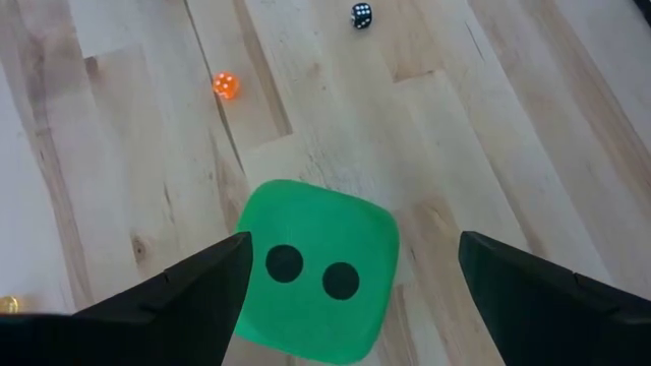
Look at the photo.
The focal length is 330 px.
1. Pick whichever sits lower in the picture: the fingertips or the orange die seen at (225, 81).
the fingertips
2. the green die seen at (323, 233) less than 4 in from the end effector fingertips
yep
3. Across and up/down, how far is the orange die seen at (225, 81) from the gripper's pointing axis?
left: 3.4 in and up: 1.8 in
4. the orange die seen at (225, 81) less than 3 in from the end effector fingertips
nope
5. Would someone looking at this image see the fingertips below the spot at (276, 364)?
nope
